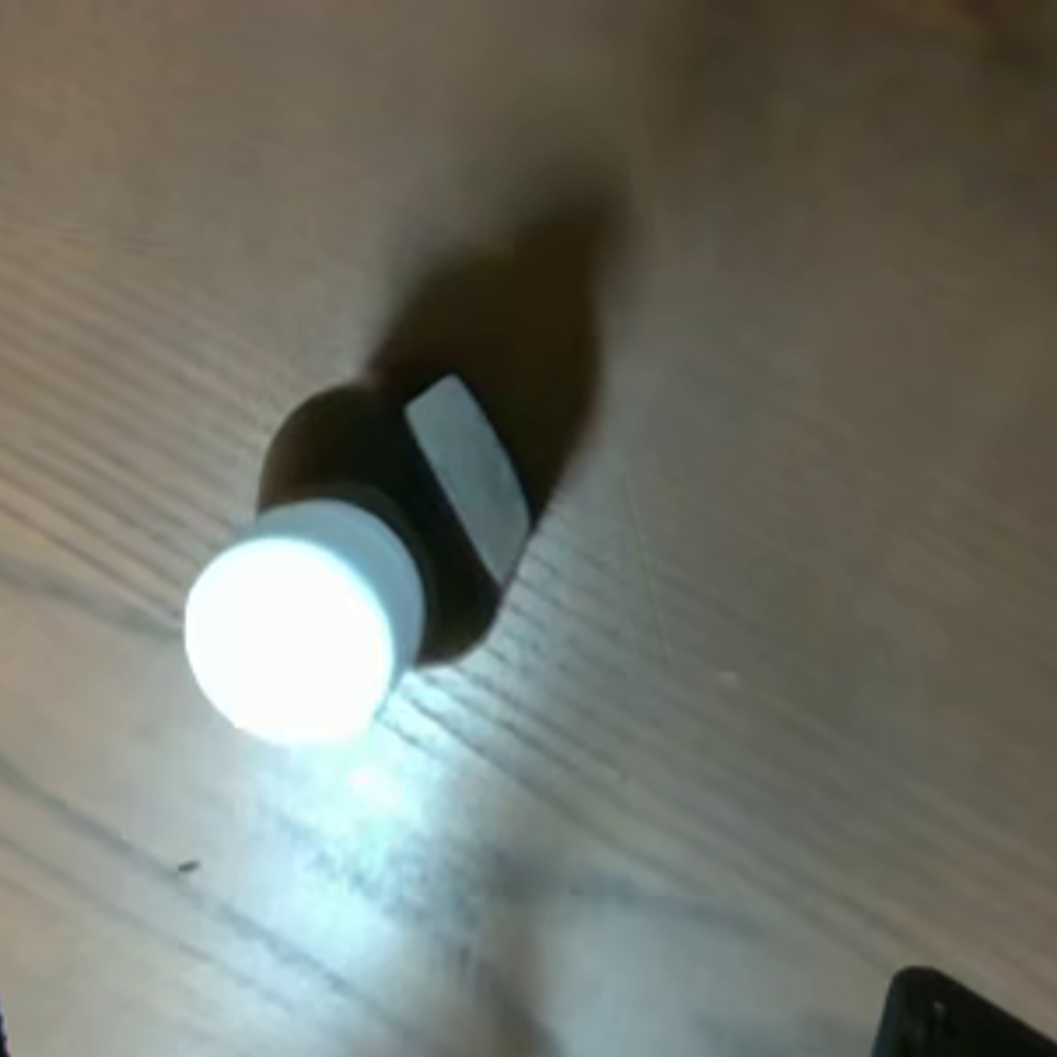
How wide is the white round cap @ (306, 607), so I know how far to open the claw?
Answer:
Somewhere near 28 millimetres.
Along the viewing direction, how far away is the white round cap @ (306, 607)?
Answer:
It's 143 millimetres away.
